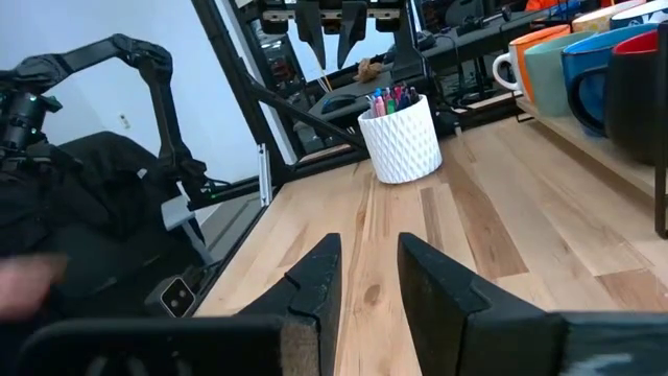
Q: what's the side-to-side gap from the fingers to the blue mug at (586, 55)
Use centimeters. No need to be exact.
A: 25 cm to the right.
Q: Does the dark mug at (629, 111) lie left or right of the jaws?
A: Right.
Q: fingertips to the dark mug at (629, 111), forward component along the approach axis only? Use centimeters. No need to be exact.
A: 21 cm.
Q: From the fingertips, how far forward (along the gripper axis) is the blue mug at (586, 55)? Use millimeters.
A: 294 mm.
